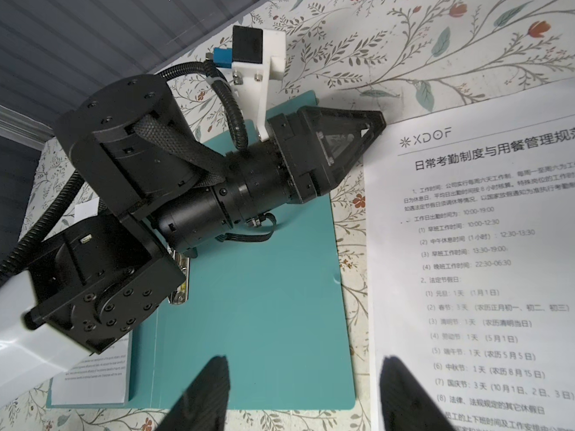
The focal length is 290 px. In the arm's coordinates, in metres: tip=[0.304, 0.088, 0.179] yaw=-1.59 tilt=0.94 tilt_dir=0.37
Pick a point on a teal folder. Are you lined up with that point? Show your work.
Teal folder: pixel (264, 313)
Where the gripper would land if it went straight down: (400, 346)
Gap right in the picture: about -0.133 m
Gap up in the picture: about 0.027 m
Picture right, in the arm's axes = (cos(yaw), sin(yaw)) = (cos(-1.59), sin(-1.59)) = (-0.019, -1.000)
Picture up, in the arm's axes = (-sin(yaw), cos(yaw)) = (1.000, -0.019)
Move = gap right * picture right + gap up * picture up = -0.133 * (-0.019, -1.000) + 0.027 * (1.000, -0.019) = (0.030, 0.132) m
New position = tip + move = (0.304, 0.088) + (0.030, 0.132) = (0.334, 0.220) m
Length of the move = sqrt(0.030^2 + 0.132^2) = 0.135 m
Lined up (within 0.02 m)? 0.135 >= 0.02, so no
